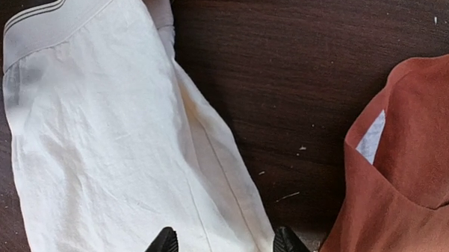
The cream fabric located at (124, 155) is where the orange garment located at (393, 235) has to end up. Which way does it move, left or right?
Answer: left
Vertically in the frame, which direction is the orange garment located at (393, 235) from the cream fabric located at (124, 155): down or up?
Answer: down
